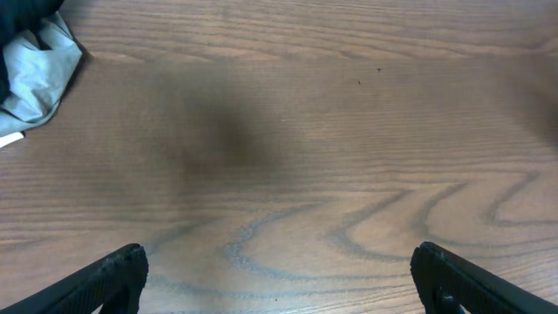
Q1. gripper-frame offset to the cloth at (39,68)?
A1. left 21.4cm / up 3.4cm / forward 18.6cm

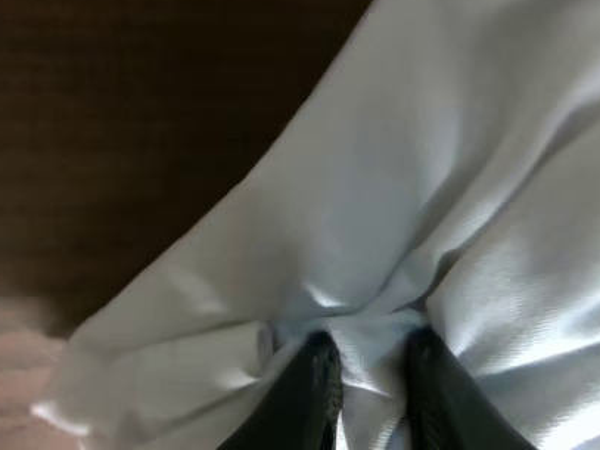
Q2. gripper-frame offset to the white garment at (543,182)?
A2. right 3.5cm / up 3.1cm / forward 1.5cm

